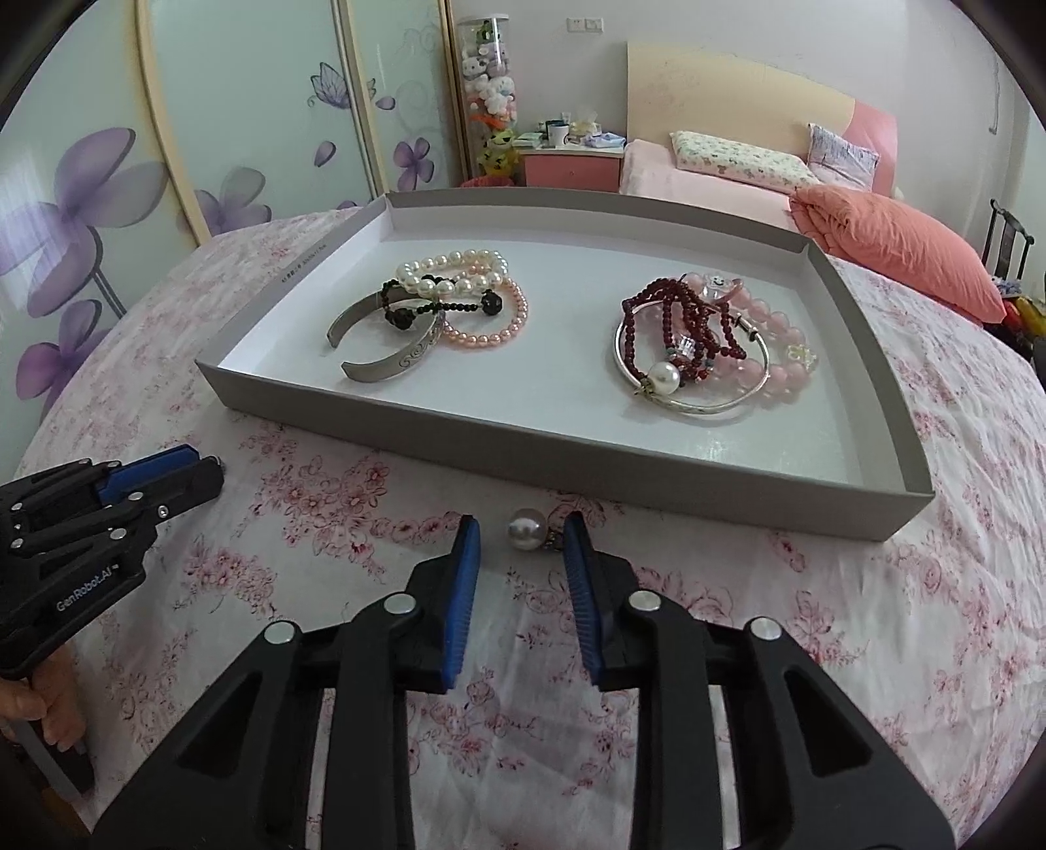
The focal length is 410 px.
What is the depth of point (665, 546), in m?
0.123
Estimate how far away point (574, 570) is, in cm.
10.0
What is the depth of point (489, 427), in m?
0.116
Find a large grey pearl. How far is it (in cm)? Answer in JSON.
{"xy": [528, 526], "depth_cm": 12.2}
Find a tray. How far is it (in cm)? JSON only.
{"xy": [542, 408], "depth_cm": 16.3}
